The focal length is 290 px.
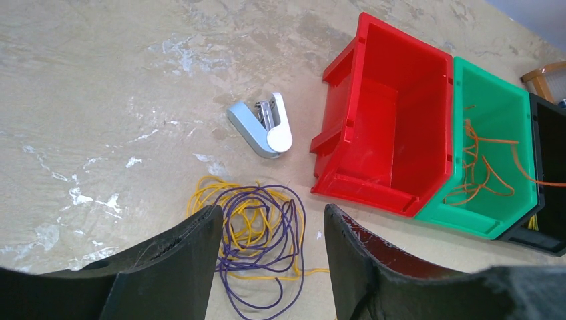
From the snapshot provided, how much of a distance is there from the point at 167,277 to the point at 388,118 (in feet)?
1.111

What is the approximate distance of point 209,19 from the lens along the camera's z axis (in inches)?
12.24

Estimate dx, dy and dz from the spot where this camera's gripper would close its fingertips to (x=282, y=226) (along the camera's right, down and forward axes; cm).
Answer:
(0.3, 3.9, 13.9)

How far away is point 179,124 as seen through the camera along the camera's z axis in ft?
0.903

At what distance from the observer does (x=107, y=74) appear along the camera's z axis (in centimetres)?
26.3

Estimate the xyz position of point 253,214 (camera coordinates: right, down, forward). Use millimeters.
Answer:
(-33, 50, 280)

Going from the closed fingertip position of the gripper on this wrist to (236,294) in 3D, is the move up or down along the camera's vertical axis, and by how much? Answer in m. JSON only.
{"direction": "down", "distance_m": 0.094}

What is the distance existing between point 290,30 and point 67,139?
258 millimetres

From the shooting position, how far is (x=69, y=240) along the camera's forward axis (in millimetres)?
226

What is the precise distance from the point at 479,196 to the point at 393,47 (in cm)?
21.8

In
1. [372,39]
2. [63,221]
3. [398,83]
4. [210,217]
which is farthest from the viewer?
[398,83]

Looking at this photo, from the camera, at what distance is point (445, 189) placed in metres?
0.282

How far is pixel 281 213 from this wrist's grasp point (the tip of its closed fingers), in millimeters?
142

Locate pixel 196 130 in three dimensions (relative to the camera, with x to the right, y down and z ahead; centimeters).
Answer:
(-8.8, -3.2, 28.0)

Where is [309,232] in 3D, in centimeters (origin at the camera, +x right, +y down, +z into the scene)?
(2.3, 7.2, 29.6)

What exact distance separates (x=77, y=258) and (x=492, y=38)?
0.647m

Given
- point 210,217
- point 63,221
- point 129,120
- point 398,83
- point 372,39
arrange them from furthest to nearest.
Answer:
point 398,83
point 372,39
point 129,120
point 63,221
point 210,217

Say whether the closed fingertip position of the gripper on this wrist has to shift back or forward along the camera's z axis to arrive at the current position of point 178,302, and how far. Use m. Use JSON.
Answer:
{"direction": "back", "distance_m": 0.060}

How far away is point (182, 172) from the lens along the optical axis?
0.874ft

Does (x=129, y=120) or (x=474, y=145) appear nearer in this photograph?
(x=129, y=120)

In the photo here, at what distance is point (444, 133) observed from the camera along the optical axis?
28.6 centimetres

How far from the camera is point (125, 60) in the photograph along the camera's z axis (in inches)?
10.67

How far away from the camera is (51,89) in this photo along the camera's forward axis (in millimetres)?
245

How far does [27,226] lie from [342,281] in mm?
249

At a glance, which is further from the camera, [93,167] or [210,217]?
[93,167]

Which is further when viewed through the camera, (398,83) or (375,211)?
(398,83)

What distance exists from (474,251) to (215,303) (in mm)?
325
